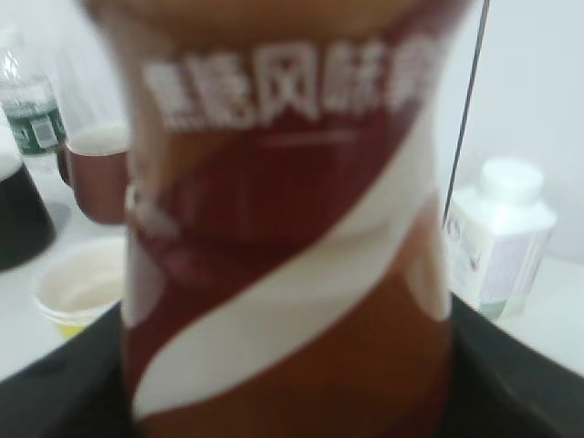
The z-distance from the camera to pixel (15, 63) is 481 mm.
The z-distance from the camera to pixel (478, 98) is 414 mm.
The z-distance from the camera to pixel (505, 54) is 386 mm.
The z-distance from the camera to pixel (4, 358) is 295 mm.
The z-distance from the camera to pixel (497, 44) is 386 mm.
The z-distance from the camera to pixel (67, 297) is 271 mm.
